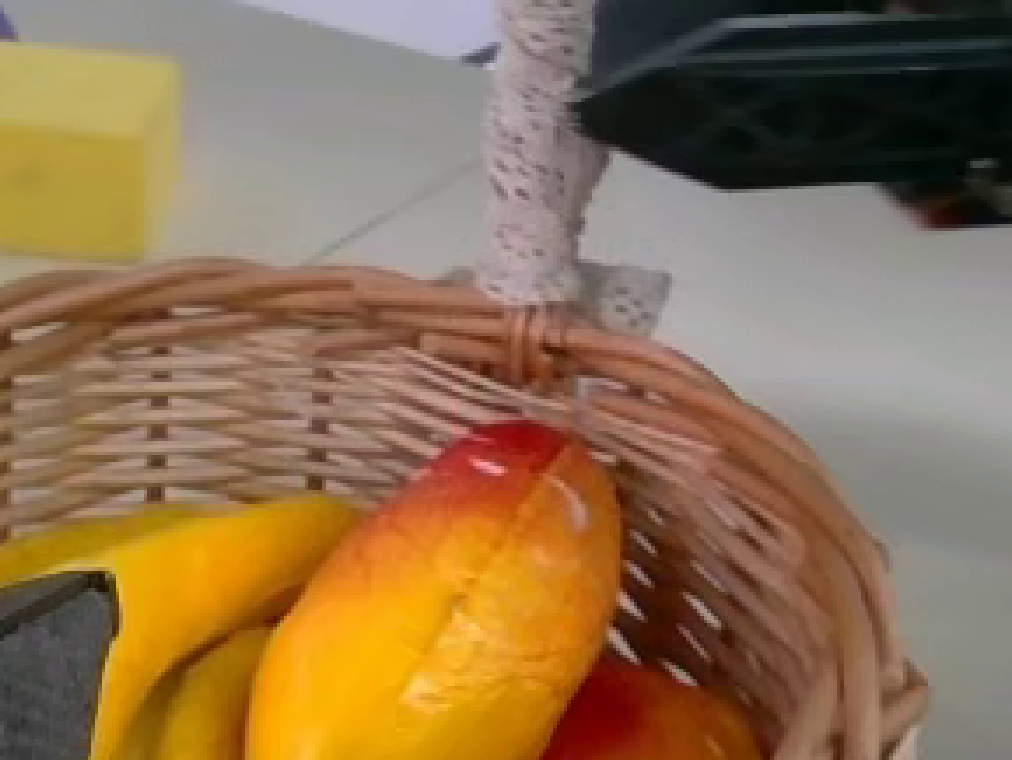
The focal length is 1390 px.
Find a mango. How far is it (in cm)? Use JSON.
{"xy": [432, 649], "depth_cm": 21.1}
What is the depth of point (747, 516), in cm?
24.0
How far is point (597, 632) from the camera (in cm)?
23.1
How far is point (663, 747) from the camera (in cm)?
22.7
